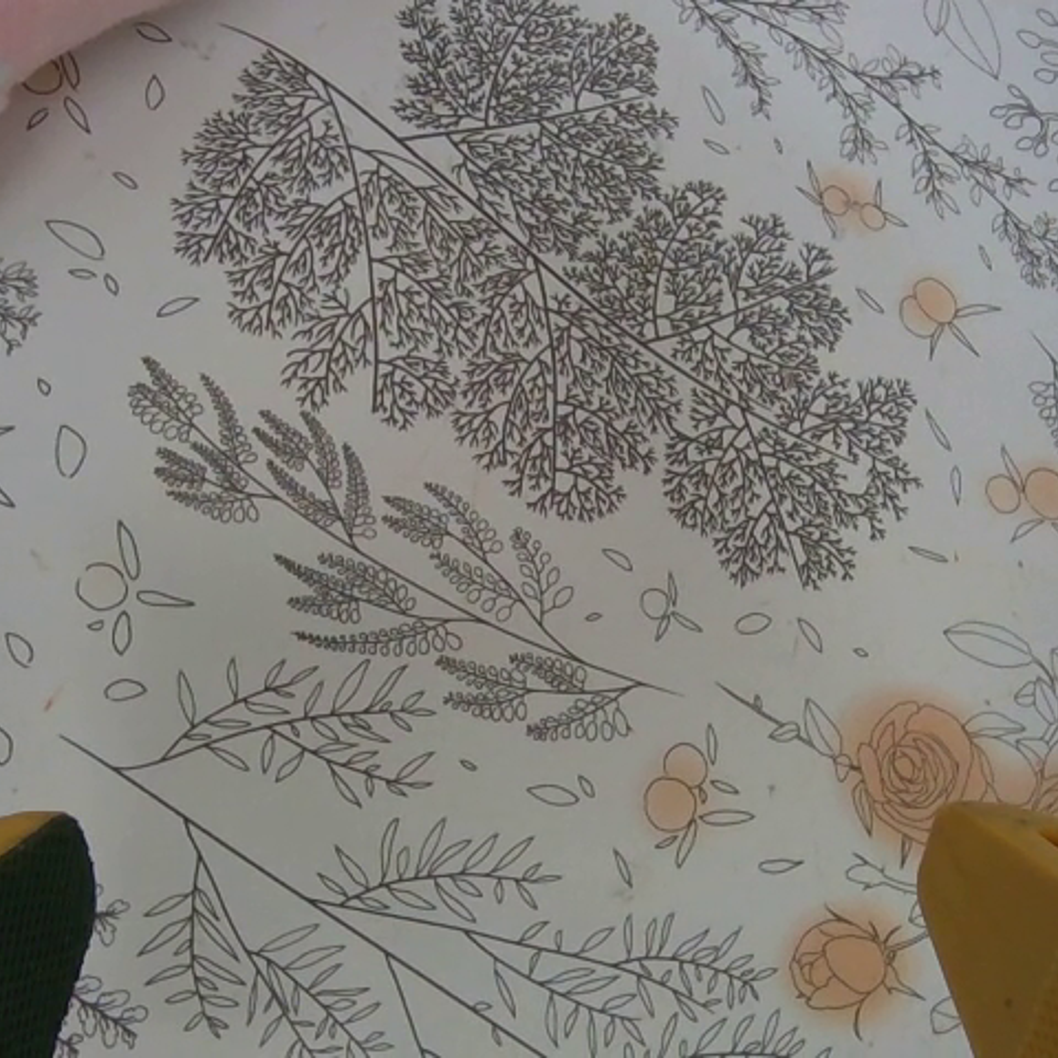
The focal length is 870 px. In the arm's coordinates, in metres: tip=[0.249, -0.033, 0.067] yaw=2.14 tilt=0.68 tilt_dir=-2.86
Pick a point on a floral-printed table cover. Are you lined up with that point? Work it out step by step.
Floral-printed table cover: pixel (497, 474)
Where the gripper would land if lowered straight down: (425, 797)
Offset right in the picture ≈ 0.013 m
Offset up in the picture ≈ 0.057 m
Picture right, in the arm's axes = (cos(yaw), sin(yaw)) = (cos(2.14), sin(2.14)) = (-0.539, 0.842)
Picture up, in the arm's axes = (-sin(yaw), cos(yaw)) = (-0.842, -0.539)
Move = offset right · picture right + offset up · picture up = 0.013 · (-0.539, 0.842) + 0.057 · (-0.842, -0.539) = (-0.055, -0.020) m
Target = tip + move = (0.249, -0.033) + (-0.055, -0.020) = (0.194, -0.053) m
Length of the move = √((-0.055)² + (-0.020)²) = 0.059 m
Lined up (within 0.02 m)? 0.059 ≥ 0.02, so no
